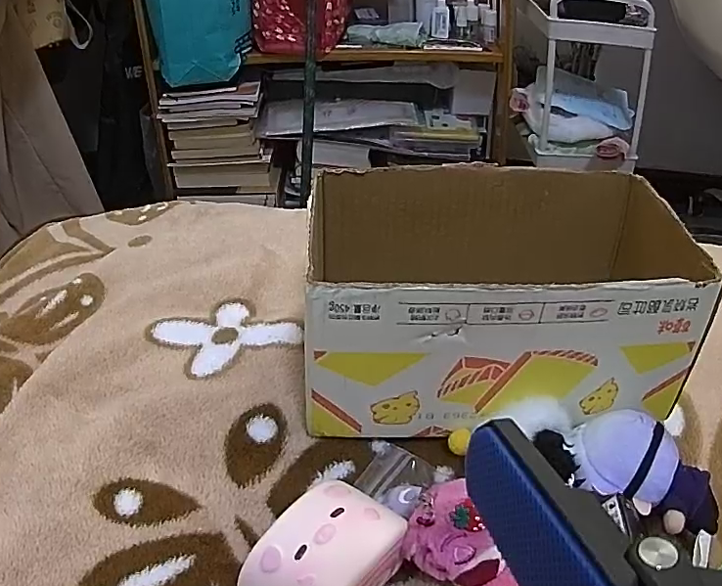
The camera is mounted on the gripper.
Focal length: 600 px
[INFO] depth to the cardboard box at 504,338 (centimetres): 31.4
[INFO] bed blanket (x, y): 43,357
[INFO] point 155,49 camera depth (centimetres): 99.8
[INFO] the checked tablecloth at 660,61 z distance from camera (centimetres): not found
